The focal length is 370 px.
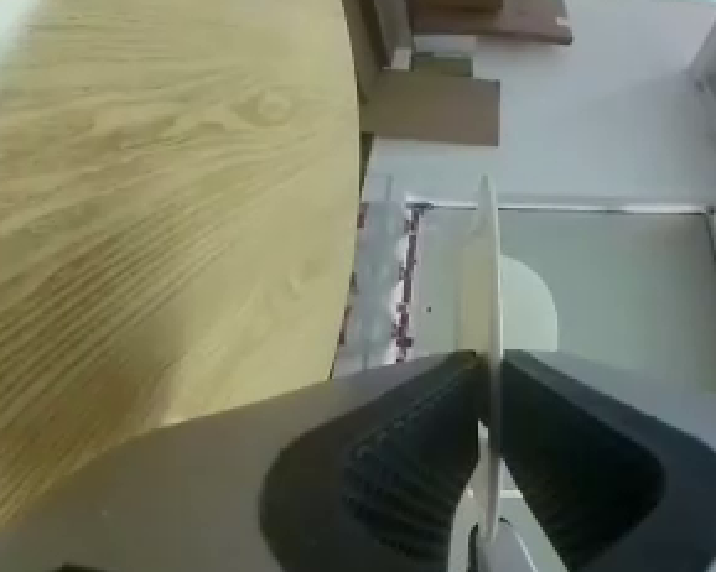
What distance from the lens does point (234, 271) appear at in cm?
31.7

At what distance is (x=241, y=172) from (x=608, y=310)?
225.7cm

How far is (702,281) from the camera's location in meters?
1.759

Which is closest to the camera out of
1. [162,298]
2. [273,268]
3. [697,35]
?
[162,298]

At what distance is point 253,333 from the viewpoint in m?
0.356

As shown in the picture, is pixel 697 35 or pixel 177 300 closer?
pixel 177 300

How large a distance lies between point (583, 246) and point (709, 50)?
5.866 feet

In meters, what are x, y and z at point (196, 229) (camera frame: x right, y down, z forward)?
(-0.112, -0.035, 0.267)

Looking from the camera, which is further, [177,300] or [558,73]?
[558,73]

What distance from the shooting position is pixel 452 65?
233.0cm

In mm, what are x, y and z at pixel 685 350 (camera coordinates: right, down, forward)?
(1870, 530, 1750)

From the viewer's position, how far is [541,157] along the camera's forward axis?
2064 millimetres

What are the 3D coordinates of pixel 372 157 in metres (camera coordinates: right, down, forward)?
(0.069, -0.821, 2.372)

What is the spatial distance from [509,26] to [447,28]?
457 millimetres

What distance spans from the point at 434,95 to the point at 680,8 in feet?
8.473

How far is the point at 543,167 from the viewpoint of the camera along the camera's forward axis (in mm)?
2052

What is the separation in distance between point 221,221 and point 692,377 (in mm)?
2557

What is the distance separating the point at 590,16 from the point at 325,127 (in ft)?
10.551

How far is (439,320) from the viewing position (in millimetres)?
2157

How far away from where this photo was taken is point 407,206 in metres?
2.311

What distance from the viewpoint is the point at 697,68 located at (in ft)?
5.462

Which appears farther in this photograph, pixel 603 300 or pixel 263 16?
pixel 603 300

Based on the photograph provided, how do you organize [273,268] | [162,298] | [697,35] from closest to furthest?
[162,298], [273,268], [697,35]
